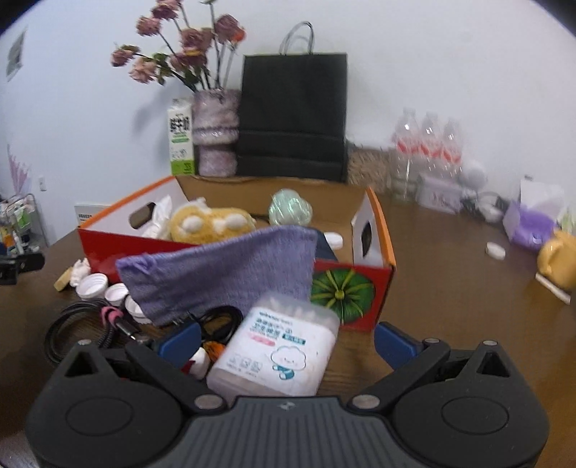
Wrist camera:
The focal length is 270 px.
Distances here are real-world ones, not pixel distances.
The distance of the spot at x=366, y=336 from the spot at x=250, y=89 is about 0.589 m.
The distance of the spot at x=352, y=57 from the spot at x=354, y=300 is about 0.643 m.
The distance of the spot at x=243, y=251 from the spot at x=292, y=193 is about 0.203 m.
Of the two, the spot at x=366, y=336 and the spot at x=292, y=193, the farther is the spot at x=292, y=193.
